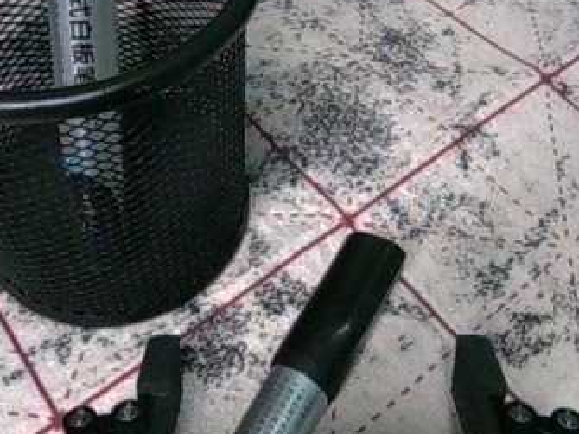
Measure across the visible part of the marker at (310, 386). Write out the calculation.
Physical span ≈ 1.8 cm
Endpoints: (271, 364), (333, 399)
Span in pixels = √((333 − 271)² + (399 − 364)²) = 71 px
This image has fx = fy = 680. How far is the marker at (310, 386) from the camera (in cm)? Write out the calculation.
Depth = focal length × physical span ÷ span in pixels = 680 × 1.8 ÷ 71 = 17.2 cm
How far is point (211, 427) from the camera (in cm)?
17.7
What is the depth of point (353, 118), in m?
0.243
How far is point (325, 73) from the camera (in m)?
0.257
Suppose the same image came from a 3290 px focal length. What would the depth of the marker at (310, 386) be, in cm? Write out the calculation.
Depth = focal length × physical span ÷ span in pixels = 3290 × 1.8 ÷ 71 = 83.4 cm
